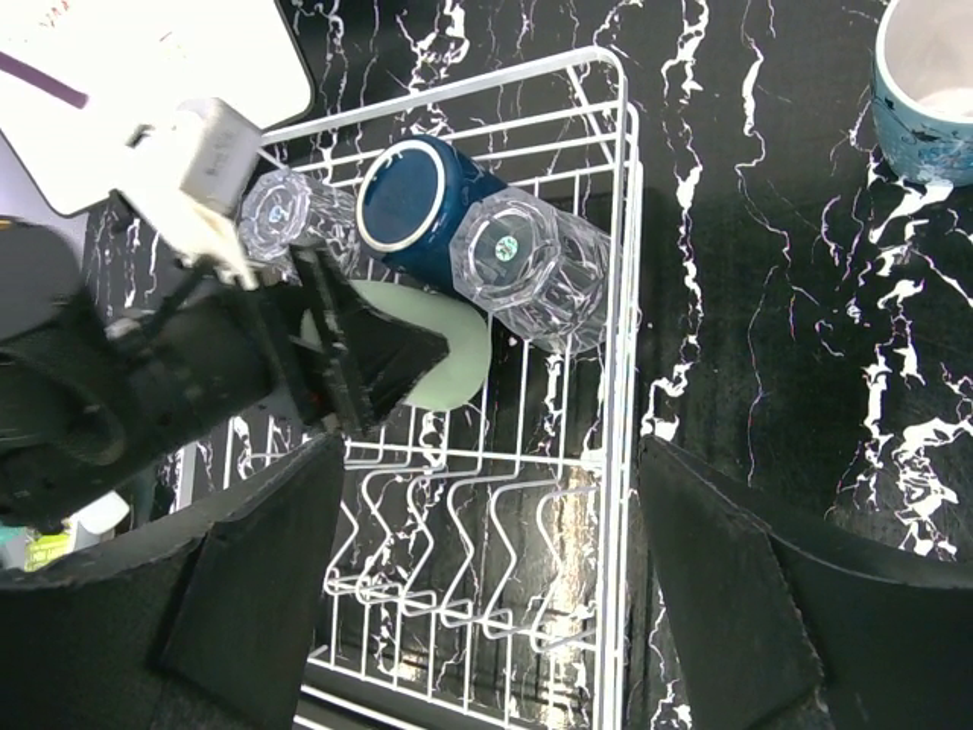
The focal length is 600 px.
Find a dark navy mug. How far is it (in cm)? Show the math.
Location: (417, 193)
Edge pixels: (392, 268), (452, 148)
Apparent span = √((452 - 392)² + (268 - 148)²) = 134 px
Physical span ≈ 7.8 cm
Depth = focal length · physical span / apparent span = 600 · 7.8 / 134 = 34.9 cm
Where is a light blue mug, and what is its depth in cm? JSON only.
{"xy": [923, 52], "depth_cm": 28.5}
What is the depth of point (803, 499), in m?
0.333
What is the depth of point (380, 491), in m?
0.471
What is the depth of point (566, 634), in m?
0.390
